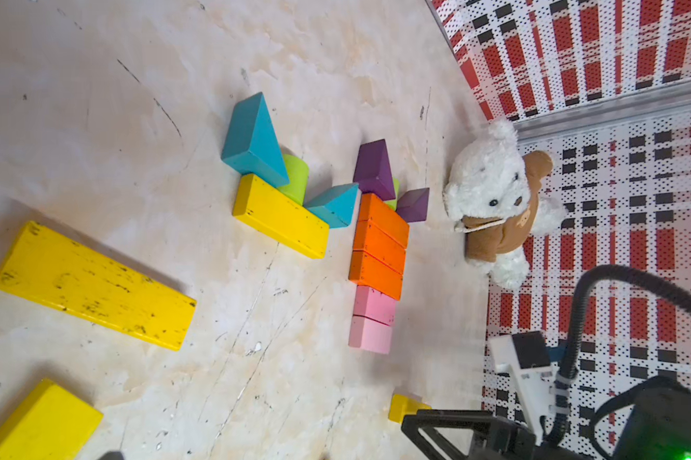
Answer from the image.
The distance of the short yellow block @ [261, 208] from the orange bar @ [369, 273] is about 6 inches.
